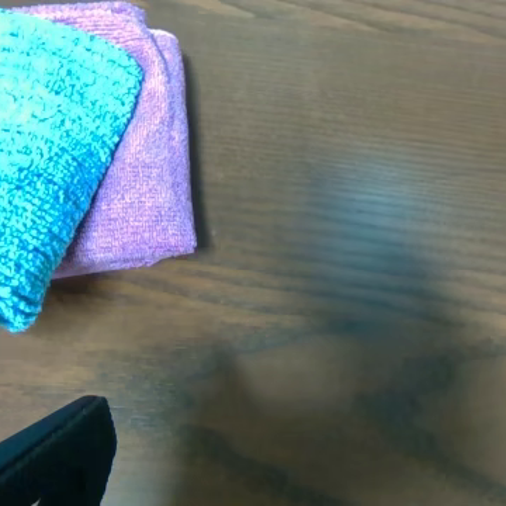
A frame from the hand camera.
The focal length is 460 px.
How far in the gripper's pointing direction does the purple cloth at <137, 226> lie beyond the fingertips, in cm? ~8.3 centimeters
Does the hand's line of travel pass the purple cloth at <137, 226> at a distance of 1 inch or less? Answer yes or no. No
